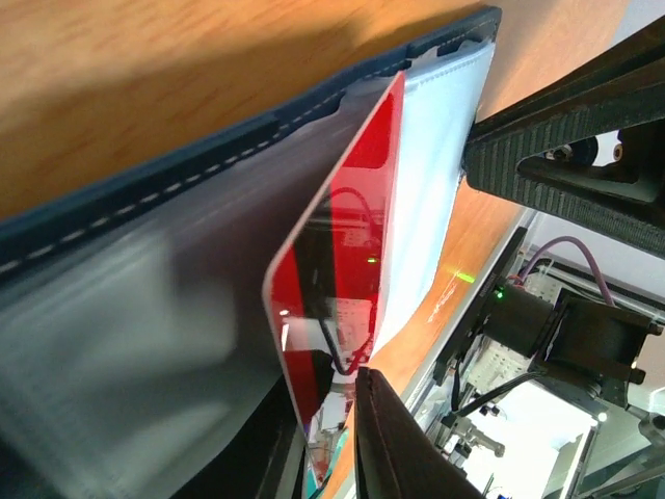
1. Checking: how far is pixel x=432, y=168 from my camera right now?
11.7 centimetres
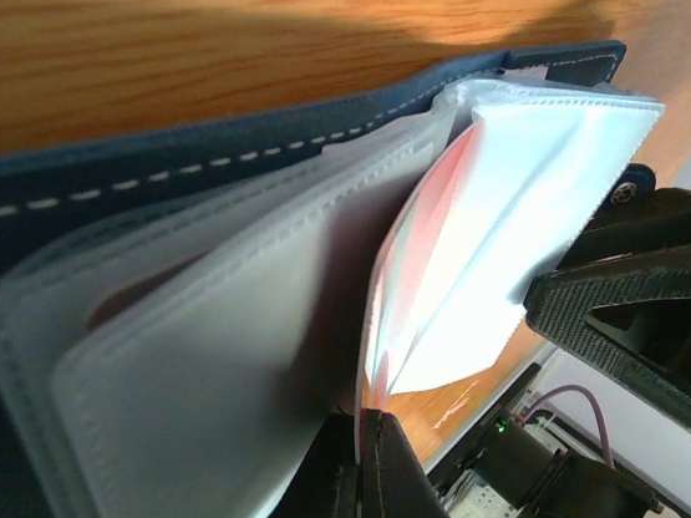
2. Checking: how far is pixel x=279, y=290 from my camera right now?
7.0 centimetres
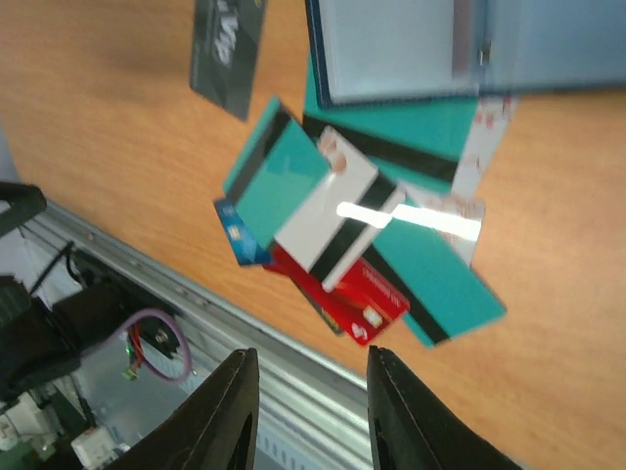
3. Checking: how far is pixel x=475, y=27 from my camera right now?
13.8 centimetres
